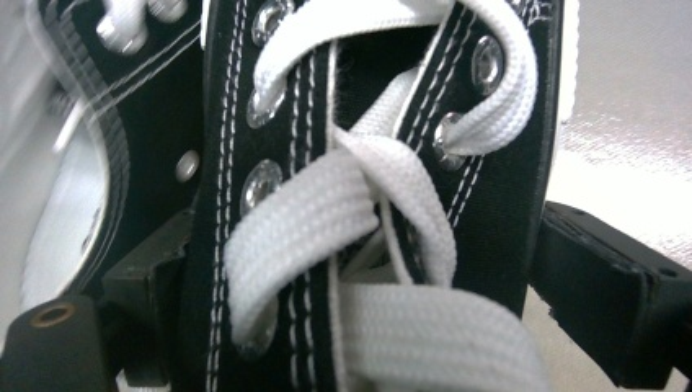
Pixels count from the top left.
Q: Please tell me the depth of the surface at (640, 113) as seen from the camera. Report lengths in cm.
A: It's roughly 31.3 centimetres from the lens.
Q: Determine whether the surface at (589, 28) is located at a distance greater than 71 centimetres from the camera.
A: No.
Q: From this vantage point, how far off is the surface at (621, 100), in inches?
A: The depth is 12.4 inches.
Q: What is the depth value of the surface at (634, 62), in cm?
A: Maybe 32.0 centimetres.
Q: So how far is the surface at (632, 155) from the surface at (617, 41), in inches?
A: About 4.2 inches.
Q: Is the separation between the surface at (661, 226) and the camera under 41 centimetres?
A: Yes.
